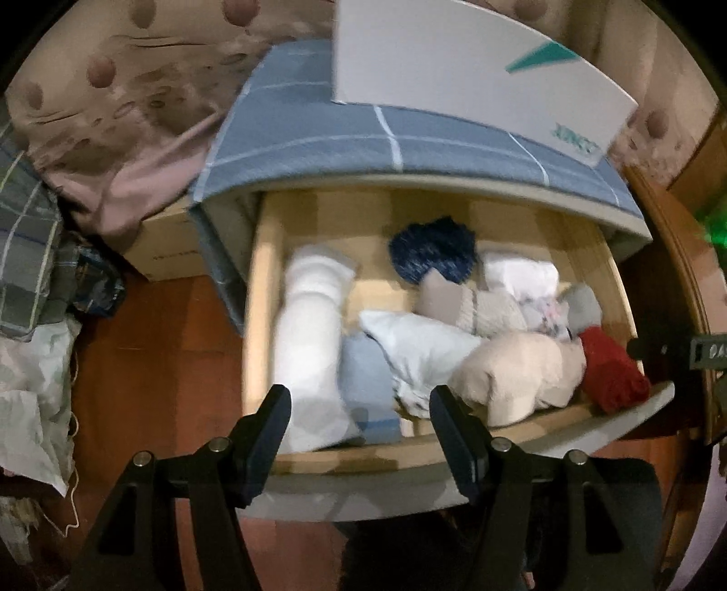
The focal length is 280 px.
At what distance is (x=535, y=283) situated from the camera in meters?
0.248

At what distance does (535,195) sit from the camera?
16.3cm

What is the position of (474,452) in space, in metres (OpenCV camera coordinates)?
(0.034, 0.041, 0.071)

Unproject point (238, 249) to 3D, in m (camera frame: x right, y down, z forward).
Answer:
(-0.102, -0.054, 0.219)

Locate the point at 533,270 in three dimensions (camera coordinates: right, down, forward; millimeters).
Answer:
(179, -44, 247)

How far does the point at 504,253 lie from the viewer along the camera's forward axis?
25.9 cm

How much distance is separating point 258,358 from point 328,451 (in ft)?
0.245

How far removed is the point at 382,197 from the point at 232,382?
450 mm

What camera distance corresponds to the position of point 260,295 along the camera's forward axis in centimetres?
18.9

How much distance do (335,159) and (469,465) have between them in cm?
16.1

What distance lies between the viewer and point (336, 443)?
0.554ft

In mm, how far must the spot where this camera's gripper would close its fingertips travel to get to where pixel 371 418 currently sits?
67

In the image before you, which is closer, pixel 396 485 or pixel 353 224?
pixel 396 485

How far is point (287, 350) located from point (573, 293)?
30.7 centimetres

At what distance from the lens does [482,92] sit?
15.7 cm

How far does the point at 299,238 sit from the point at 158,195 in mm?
344

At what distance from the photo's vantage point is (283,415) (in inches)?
3.95

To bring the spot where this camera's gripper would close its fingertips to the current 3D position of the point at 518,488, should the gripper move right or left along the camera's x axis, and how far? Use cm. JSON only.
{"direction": "right", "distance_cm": 4.1}

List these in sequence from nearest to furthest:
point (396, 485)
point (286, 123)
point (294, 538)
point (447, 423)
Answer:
1. point (447, 423)
2. point (396, 485)
3. point (286, 123)
4. point (294, 538)

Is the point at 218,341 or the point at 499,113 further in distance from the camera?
the point at 218,341

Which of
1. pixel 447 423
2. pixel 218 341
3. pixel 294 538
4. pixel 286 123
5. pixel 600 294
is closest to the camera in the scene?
pixel 447 423

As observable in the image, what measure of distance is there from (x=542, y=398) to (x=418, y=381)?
10.5 centimetres

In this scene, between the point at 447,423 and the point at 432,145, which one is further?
the point at 432,145

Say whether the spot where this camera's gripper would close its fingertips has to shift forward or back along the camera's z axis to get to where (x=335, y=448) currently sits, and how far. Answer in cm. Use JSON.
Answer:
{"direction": "forward", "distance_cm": 3.7}

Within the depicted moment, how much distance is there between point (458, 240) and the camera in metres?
0.263

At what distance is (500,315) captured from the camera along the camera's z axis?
8.80 inches

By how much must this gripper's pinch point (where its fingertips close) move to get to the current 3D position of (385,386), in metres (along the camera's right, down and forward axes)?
(0.020, 0.019, 0.069)
